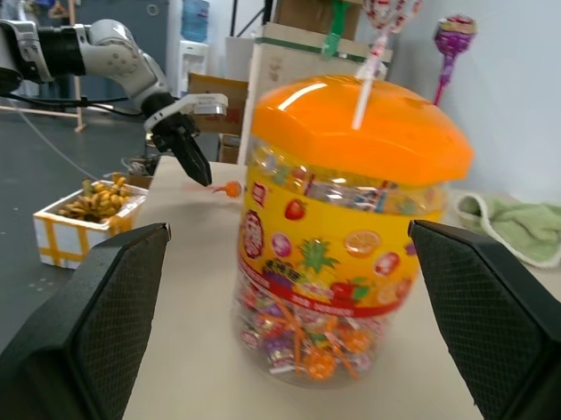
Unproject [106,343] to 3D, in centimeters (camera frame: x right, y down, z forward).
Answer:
(-3.1, 2.4, 6.3)

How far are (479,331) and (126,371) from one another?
0.071 m

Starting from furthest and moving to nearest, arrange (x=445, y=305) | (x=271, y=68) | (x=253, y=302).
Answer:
(x=271, y=68) → (x=253, y=302) → (x=445, y=305)

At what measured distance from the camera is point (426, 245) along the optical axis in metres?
0.096

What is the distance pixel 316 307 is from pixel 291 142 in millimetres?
109

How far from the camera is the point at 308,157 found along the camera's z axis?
0.636ft

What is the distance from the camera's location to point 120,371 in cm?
6.8

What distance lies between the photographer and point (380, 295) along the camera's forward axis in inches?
9.07

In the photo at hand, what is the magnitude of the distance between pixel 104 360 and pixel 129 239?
1.10 inches

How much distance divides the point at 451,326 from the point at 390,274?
14.6cm

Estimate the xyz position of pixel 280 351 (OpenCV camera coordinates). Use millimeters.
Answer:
(0, 108, 268)

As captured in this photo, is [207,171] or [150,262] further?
[207,171]

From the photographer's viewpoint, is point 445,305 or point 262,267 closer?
point 445,305

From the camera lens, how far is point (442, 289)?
86mm

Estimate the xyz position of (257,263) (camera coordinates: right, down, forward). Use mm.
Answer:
(-16, 36, 238)

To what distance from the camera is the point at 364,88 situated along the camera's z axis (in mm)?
180

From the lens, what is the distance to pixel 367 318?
238 millimetres

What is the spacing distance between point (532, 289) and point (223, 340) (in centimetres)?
28.5

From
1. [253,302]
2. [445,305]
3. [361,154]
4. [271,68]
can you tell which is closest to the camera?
[445,305]

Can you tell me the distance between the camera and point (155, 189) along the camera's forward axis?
54.9cm

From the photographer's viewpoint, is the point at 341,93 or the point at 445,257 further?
the point at 341,93

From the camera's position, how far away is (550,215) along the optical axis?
1.951 feet

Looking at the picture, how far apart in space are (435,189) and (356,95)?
7.2cm
